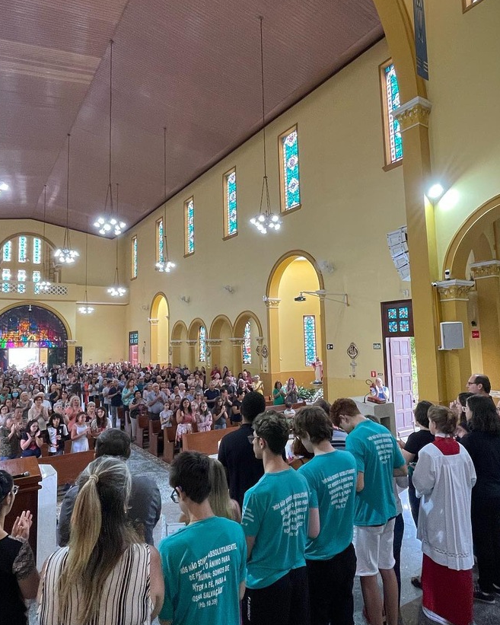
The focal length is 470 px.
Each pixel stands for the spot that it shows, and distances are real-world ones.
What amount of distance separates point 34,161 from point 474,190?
14.0 m

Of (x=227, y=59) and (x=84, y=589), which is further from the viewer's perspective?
(x=227, y=59)

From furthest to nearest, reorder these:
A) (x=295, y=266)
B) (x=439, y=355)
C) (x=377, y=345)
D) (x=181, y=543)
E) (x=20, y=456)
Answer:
(x=295, y=266) > (x=377, y=345) > (x=439, y=355) > (x=20, y=456) > (x=181, y=543)

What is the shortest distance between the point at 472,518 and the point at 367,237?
738 centimetres

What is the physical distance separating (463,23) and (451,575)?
742cm

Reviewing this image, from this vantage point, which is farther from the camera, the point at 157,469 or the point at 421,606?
the point at 157,469

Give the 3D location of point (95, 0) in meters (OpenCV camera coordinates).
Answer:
(-2.97, -6.01, 8.95)

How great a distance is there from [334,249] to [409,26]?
469cm

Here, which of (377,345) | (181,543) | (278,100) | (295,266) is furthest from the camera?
(295,266)

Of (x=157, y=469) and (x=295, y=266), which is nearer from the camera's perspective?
(x=157, y=469)

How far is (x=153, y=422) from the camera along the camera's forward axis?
26.0ft

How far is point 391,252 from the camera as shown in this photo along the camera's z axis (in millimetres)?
9198

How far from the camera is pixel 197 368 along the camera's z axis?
56.2 feet

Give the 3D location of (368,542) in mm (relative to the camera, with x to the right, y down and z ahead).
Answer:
(679, 1313, 2756)

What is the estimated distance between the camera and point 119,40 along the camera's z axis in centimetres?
1012

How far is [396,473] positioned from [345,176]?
8.69 metres

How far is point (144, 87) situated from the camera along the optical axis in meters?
11.8

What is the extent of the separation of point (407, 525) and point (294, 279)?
1067cm

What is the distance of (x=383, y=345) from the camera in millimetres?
9651

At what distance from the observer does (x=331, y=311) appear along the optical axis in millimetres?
10922

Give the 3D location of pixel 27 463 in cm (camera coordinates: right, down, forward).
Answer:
(-228, 155, 488)

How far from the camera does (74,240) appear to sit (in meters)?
23.1

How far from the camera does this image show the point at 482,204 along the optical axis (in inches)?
266
